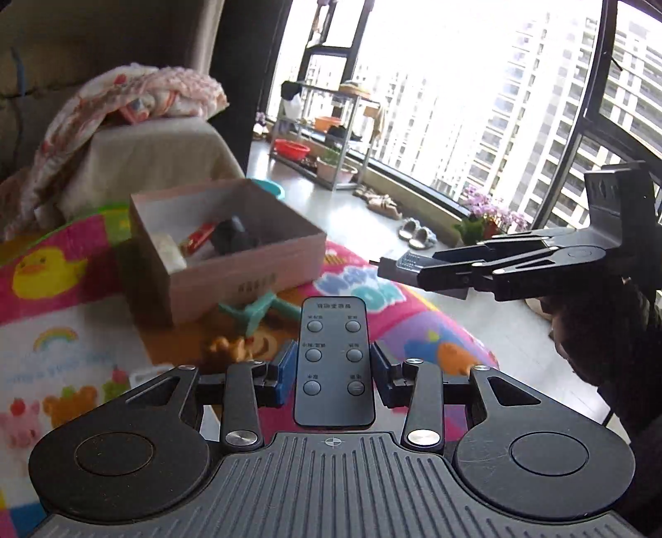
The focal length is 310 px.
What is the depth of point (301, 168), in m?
2.505
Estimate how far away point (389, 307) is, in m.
0.387
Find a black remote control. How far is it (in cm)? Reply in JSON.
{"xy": [334, 376], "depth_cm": 11.7}
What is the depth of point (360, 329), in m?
0.133
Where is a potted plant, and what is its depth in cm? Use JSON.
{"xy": [488, 219], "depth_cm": 153.9}
